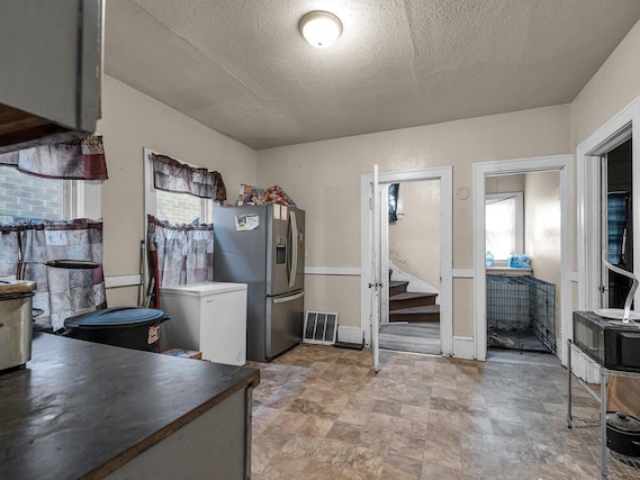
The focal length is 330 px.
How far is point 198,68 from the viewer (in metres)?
2.60

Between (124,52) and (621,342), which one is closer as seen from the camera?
(621,342)

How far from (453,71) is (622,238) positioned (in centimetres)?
218

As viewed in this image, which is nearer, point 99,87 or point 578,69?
point 99,87

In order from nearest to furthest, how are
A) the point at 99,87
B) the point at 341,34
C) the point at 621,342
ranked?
the point at 99,87 < the point at 621,342 < the point at 341,34

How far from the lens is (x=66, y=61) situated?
0.46m

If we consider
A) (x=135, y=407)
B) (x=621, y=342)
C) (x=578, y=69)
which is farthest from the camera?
(x=578, y=69)

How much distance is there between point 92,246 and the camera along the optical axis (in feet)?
8.36

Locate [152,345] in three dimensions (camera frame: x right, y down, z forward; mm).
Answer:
(-1011, 639, 2033)

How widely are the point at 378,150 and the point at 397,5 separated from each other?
6.95ft

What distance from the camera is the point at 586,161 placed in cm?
286

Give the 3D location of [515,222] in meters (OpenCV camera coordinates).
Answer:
(3.28, -0.30, 5.49)

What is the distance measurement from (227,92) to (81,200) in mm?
1482

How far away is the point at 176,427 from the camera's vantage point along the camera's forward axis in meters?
0.70

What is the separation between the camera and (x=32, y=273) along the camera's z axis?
2.25 m

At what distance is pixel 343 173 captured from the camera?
416cm

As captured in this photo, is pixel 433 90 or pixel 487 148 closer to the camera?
pixel 433 90

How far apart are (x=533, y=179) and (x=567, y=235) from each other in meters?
2.14

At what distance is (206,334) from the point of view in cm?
290

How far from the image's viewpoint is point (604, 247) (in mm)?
2833

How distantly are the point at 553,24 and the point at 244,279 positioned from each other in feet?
10.9

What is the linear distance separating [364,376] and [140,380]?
8.39 feet

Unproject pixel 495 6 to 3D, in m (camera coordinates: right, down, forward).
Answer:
(1.02, -1.36, 1.91)
